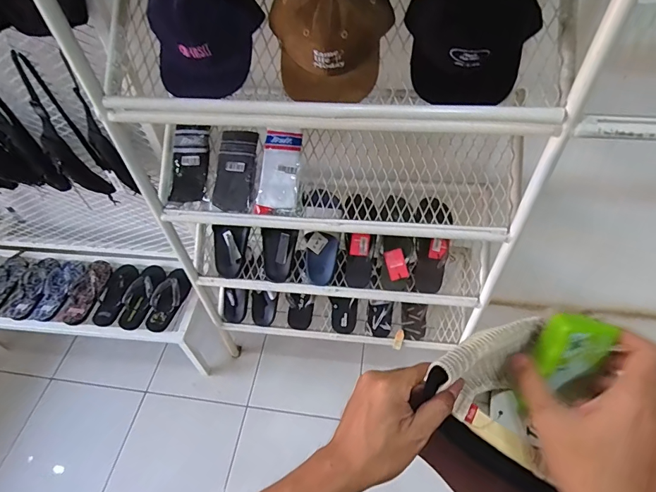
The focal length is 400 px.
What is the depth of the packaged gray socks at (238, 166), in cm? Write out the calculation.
Edge pixels: (242, 131), (229, 212)
Real span ≈ 19.7 cm
Span in pixels = √((242 − 229)² + (212 − 131)²) = 82 px
Depth = focal length × real span ÷ span in pixels = 400 × 19.7 ÷ 82 = 96.1 cm
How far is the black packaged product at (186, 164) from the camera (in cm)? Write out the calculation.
Edge pixels: (193, 125), (186, 203)
Real span ≈ 19.1 cm
Span in pixels = √((193 − 186)² + (203 − 125)²) = 78 px
Depth = focal length × real span ÷ span in pixels = 400 × 19.1 ÷ 78 = 97.9 cm
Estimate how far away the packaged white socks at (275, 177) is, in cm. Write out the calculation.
Edge pixels: (281, 130), (274, 214)
Real span ≈ 19.8 cm
Span in pixels = √((281 − 274)² + (214 − 130)²) = 84 px
Depth = focal length × real span ÷ span in pixels = 400 × 19.8 ÷ 84 = 94.3 cm
